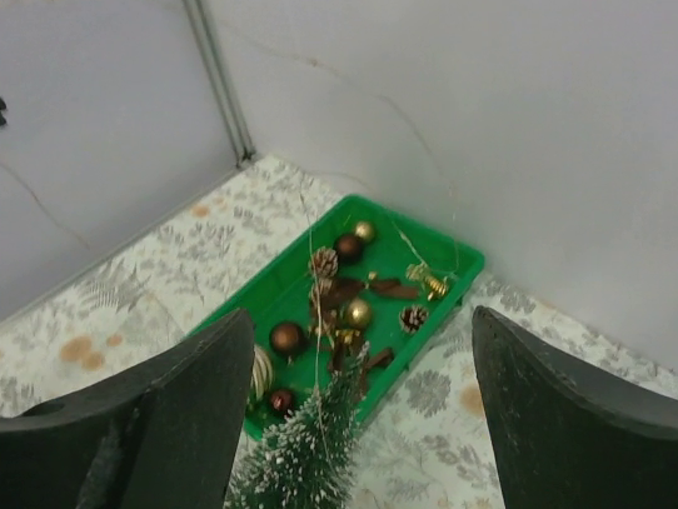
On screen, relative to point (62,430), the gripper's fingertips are higher.
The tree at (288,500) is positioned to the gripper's left.
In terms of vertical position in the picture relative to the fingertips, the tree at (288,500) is further down.
